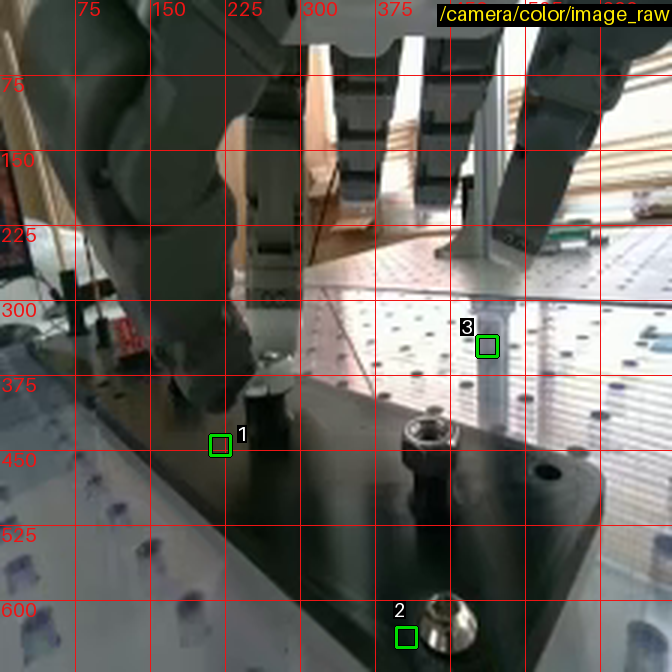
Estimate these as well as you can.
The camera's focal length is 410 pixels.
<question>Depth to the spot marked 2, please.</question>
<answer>Roughly 2.8 in from the viewpoint.</answer>
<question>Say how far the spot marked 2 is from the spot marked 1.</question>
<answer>That's roughly 3.4 in.</answer>
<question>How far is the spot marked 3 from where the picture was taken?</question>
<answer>Its depth is about 8.4 in.</answer>
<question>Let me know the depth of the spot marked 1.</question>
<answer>About 5.5 in.</answer>
